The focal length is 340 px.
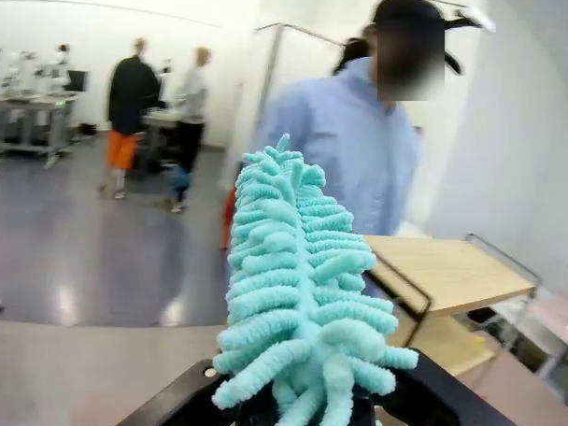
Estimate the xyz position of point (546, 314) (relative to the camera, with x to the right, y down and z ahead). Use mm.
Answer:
(1449, 538, 1401)

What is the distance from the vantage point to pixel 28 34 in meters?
3.57

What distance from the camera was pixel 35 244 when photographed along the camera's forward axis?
2077 mm

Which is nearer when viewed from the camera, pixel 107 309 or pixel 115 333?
pixel 115 333

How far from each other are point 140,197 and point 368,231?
125.10 inches

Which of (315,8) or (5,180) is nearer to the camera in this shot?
(5,180)

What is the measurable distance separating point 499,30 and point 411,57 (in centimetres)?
182.9

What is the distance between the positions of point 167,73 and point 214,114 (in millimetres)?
1056

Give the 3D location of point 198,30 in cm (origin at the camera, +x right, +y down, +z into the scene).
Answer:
(-135.0, -291.1, 471.3)

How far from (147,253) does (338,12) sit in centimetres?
455.1

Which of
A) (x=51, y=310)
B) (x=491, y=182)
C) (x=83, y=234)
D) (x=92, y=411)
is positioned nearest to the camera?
(x=92, y=411)

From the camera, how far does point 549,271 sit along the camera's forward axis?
8.279 ft

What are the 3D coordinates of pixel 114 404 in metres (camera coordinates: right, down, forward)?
(-0.286, 0.316, 0.451)

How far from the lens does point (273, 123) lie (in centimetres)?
69.4

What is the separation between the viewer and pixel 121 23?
419.5cm

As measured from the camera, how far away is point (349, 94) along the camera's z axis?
27.69 inches

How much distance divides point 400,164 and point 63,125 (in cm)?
455.0

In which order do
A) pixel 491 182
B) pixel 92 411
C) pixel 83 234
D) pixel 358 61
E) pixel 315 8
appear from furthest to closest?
pixel 315 8 > pixel 83 234 > pixel 491 182 > pixel 358 61 > pixel 92 411

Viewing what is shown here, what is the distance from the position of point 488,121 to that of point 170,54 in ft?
15.09

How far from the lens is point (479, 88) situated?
1.77 meters

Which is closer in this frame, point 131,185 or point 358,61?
point 358,61

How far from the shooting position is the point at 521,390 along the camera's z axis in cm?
69.3

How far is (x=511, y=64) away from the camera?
1819 mm
